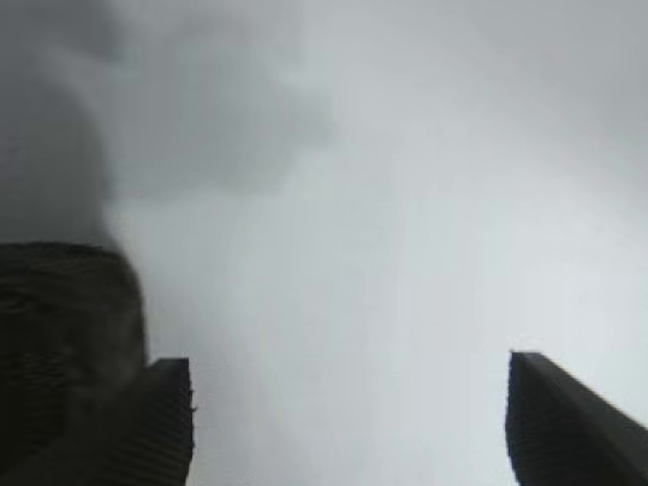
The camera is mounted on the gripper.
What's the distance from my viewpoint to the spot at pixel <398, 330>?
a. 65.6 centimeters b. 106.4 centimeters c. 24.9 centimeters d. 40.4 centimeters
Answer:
c
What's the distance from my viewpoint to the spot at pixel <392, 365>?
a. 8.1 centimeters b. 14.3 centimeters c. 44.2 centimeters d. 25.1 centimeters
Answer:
d
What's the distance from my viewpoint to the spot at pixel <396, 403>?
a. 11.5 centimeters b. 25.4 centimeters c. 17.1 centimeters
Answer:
b
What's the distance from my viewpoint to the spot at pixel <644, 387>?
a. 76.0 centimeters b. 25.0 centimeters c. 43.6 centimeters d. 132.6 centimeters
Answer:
b
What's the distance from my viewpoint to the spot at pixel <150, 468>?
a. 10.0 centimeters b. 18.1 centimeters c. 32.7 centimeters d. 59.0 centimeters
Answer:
a
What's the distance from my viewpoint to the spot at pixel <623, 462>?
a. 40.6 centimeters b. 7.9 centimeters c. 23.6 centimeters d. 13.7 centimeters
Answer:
b
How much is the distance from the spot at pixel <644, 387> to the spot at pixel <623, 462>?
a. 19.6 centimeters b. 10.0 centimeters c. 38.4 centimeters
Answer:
a
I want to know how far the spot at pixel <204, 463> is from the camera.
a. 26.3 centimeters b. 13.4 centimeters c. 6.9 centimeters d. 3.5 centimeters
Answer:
a
